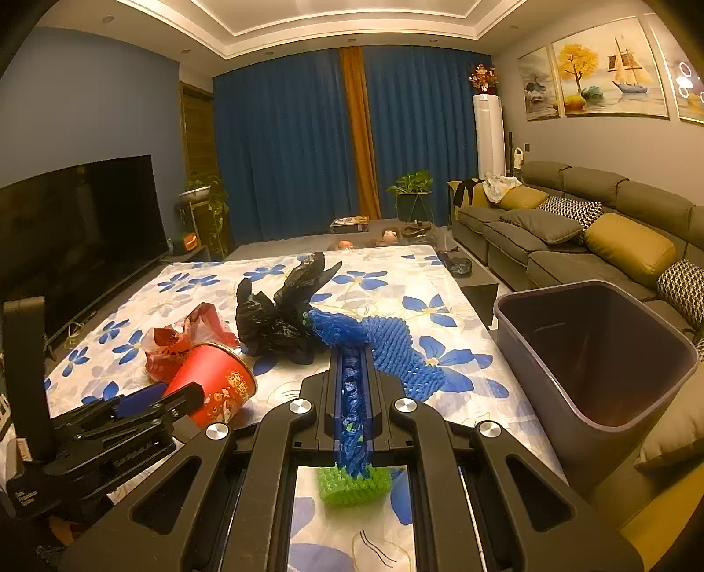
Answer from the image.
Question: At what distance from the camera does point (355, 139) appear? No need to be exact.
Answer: Roughly 2.8 meters.

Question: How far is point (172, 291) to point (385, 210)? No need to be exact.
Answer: Roughly 3.0 meters.

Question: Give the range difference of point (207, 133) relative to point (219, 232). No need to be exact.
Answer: Roughly 0.4 meters.

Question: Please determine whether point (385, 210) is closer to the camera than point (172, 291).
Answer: No.

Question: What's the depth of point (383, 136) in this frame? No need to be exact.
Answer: Roughly 2.8 meters.

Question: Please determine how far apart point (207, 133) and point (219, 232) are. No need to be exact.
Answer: Roughly 1.5 meters.

